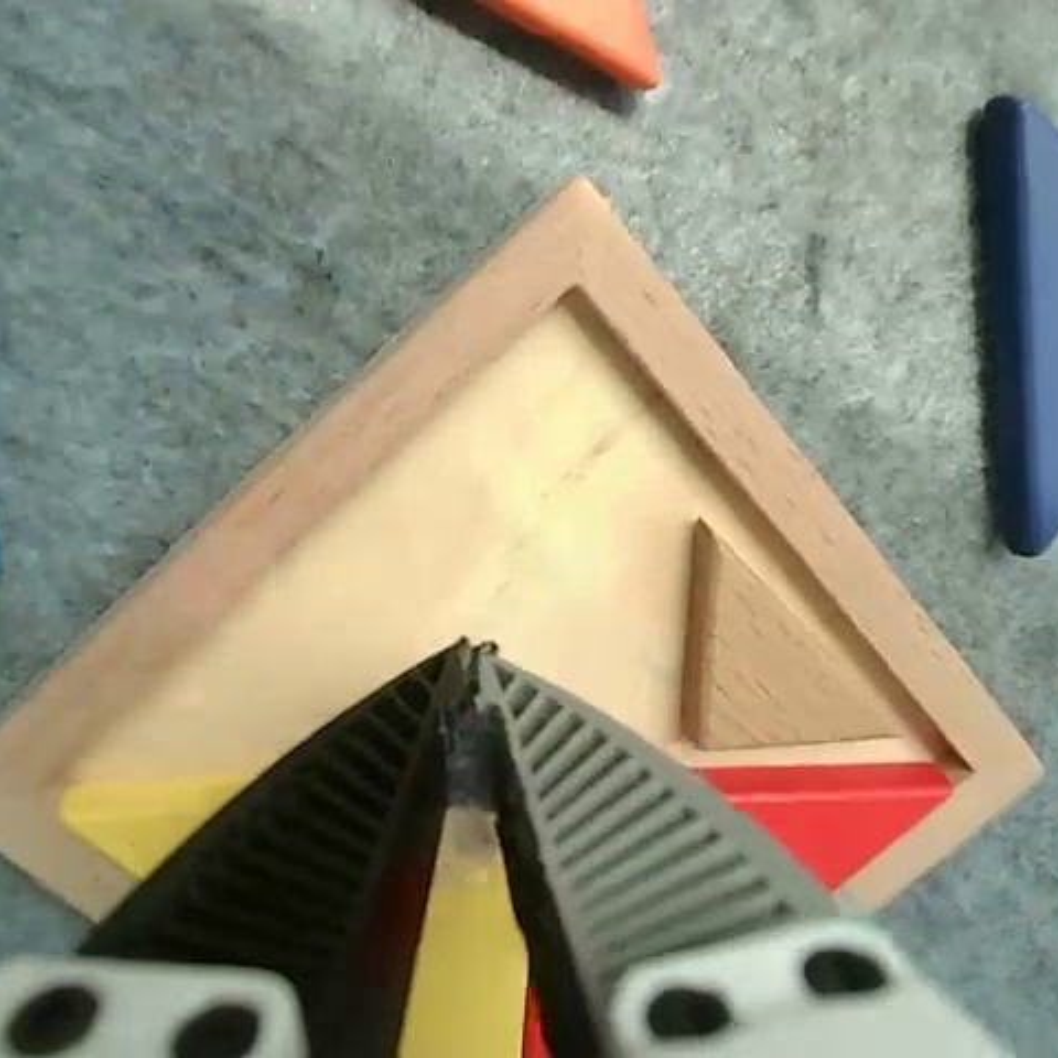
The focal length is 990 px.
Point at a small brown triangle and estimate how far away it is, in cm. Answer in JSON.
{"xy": [765, 684], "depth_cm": 15.2}
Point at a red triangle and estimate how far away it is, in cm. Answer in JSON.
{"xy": [838, 814], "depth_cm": 15.6}
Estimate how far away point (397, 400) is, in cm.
12.8
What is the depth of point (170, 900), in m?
0.086
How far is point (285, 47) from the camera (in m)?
0.123
